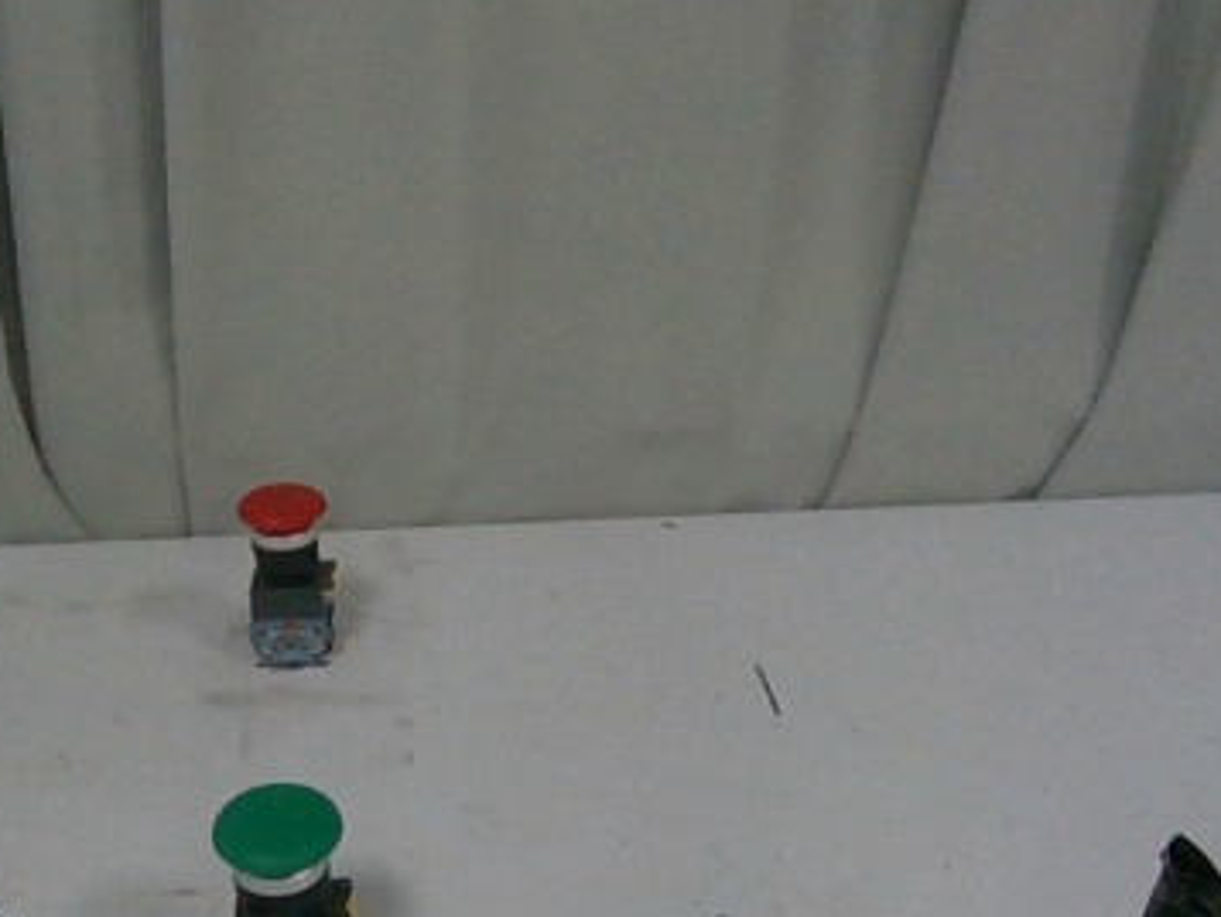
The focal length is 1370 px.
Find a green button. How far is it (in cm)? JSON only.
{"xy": [282, 833], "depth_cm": 39.6}
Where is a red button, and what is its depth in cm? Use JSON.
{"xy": [289, 508], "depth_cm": 58.3}
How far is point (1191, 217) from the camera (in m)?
0.622
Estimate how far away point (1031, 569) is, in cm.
66.9
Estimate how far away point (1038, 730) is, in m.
0.556
